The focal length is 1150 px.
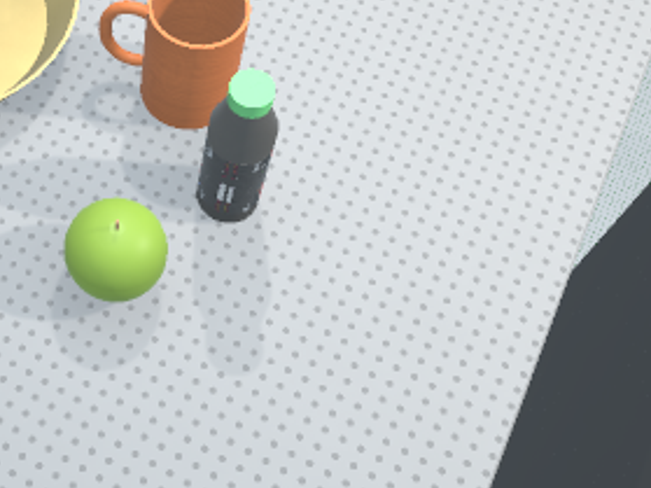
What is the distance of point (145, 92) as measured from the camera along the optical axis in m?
0.88

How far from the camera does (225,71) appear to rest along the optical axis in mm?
840

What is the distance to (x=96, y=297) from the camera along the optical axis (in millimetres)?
796

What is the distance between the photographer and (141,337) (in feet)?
2.68

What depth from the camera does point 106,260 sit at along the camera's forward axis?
769 millimetres

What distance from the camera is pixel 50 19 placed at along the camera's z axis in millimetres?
909
